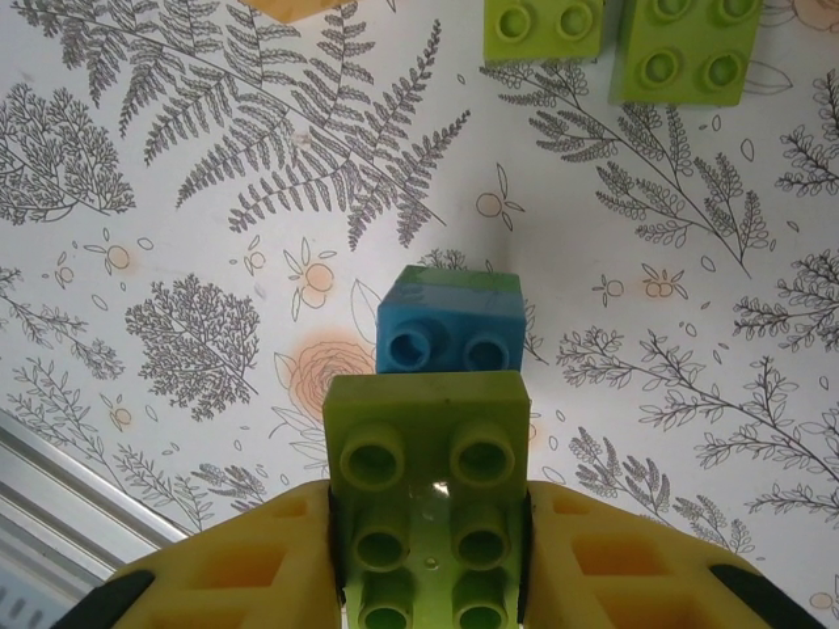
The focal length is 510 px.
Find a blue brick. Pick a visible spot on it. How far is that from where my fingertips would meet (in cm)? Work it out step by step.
Where the fingertips would meet: at (429, 509), depth ~ 9.3 cm
Blue brick: at (448, 333), depth ~ 10.6 cm
Ahead = object depth - fingertip depth = 10.6 - 9.3 = 1.3 cm
Right of the fingertips ~ 0.4 cm
Down from the fingertips ~ -3.2 cm
Total distance = sqrt(ahead**2 + right**2 + down**2) = sqrt(1.3**2 + 0.4**2 + (-3.2)**2) = 3.5 cm
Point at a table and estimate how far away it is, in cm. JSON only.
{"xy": [198, 195], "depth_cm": 18.6}
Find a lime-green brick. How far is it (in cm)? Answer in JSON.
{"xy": [426, 446], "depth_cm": 8.0}
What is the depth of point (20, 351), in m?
0.219
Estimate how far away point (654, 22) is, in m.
0.135
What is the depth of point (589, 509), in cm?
7.8
